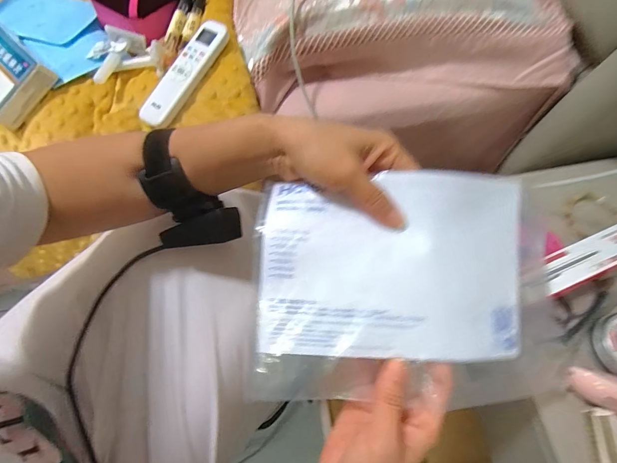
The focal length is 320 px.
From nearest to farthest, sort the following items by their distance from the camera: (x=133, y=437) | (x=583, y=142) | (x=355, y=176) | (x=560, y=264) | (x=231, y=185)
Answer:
(x=355, y=176), (x=231, y=185), (x=133, y=437), (x=560, y=264), (x=583, y=142)

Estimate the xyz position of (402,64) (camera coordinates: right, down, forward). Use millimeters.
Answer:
(122, -217, 416)

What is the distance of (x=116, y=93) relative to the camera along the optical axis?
397 millimetres

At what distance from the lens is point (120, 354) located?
0.325 m

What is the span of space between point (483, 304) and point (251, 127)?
222 mm

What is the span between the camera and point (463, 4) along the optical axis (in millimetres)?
373

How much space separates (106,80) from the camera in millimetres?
388

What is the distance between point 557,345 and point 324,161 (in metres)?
0.291

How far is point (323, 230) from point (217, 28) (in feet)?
1.002

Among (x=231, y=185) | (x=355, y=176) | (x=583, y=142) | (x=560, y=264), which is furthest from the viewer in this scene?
(x=583, y=142)

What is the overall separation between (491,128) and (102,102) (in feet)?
1.694

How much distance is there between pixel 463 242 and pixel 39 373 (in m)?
0.428

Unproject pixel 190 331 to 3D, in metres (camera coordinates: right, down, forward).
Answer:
(-0.120, 0.102, 0.327)

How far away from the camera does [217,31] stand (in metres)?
0.381

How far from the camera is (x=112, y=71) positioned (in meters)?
0.389

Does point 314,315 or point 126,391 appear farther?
point 126,391

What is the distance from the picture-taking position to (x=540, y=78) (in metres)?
0.398

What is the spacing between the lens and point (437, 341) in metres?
0.239

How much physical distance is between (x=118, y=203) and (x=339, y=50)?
0.313 m

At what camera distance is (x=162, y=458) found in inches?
11.90

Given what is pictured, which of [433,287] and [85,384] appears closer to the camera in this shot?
[433,287]

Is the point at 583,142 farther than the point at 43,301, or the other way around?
the point at 583,142

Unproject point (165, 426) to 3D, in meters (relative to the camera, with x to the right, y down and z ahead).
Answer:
(-0.138, 0.189, 0.310)
